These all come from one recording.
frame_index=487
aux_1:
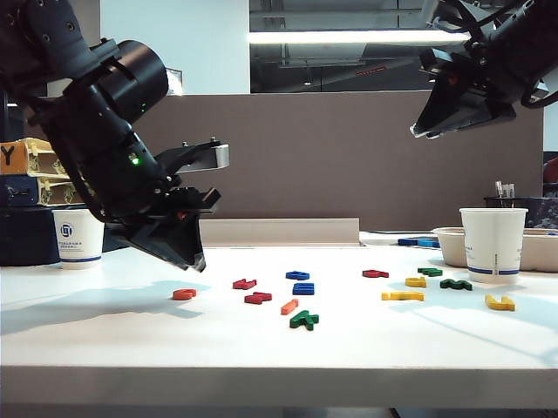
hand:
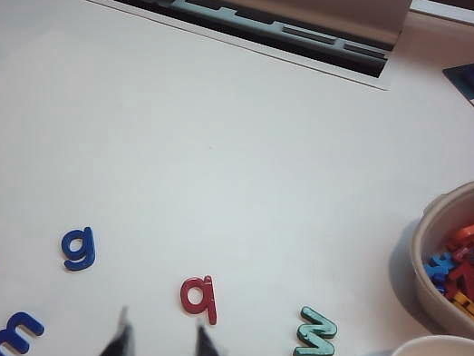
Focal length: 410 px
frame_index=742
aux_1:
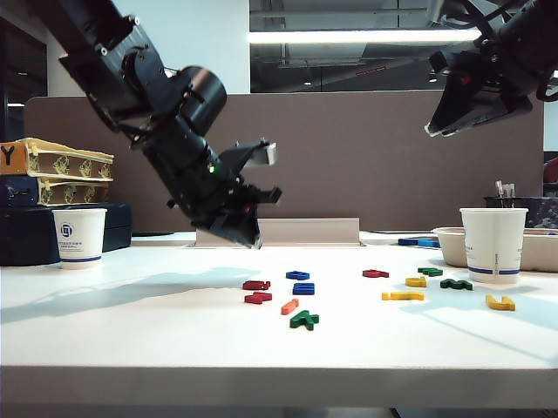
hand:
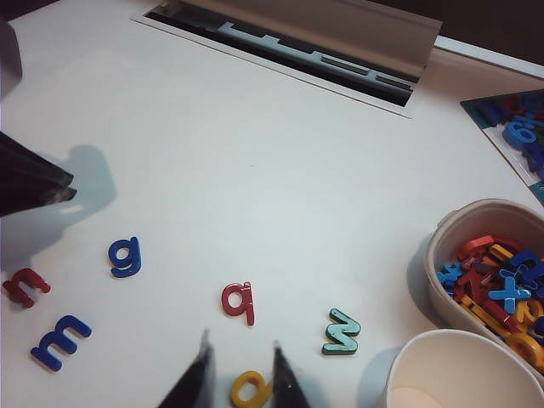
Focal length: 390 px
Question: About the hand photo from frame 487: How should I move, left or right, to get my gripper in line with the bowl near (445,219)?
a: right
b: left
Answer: a

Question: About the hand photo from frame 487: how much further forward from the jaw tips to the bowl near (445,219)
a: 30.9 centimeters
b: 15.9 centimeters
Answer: b

